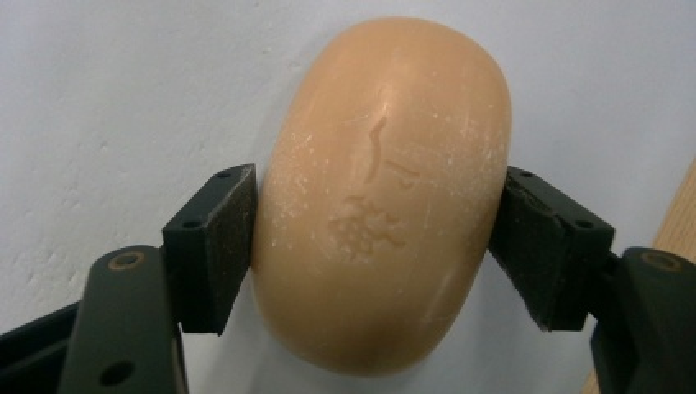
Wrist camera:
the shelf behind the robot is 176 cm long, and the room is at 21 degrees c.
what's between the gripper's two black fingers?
the gripper has a tan, oval bar of soap between its fingers.
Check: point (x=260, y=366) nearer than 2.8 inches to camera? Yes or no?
no
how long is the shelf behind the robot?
176 cm
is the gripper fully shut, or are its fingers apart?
fingers apart
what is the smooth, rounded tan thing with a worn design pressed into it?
it looks like a bar of soap.
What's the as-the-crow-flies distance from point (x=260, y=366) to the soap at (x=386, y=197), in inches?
2.8
